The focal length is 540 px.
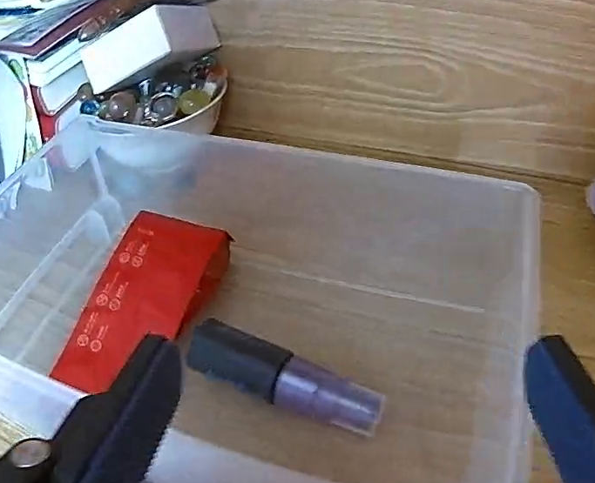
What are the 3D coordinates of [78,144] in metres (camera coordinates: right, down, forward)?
(-0.131, -0.056, 0.299)

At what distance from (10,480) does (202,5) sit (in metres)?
0.362

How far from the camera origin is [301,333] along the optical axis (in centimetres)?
26.9

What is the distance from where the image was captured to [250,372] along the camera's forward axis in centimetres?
23.0

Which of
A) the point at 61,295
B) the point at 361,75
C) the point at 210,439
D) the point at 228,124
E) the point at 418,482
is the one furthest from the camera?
the point at 228,124

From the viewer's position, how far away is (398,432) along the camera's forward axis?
0.223m

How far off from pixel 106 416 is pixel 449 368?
0.635 feet

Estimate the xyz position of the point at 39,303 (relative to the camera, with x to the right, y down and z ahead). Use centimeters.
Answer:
(-14.8, 3.7, 28.3)

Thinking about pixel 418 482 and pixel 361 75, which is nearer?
pixel 418 482

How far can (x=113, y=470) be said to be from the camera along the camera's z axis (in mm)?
79

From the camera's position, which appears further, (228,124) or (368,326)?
(228,124)

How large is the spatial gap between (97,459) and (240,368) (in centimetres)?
15.8

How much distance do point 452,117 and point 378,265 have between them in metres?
0.137

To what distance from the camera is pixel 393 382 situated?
0.242m

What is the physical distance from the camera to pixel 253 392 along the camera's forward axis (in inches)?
9.22

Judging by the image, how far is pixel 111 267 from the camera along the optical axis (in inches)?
11.01

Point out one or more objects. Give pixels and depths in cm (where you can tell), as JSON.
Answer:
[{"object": "clear plastic bin", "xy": [499, 326]}, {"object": "red box", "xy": [151, 300], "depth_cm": 26.5}]

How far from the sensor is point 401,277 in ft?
0.934
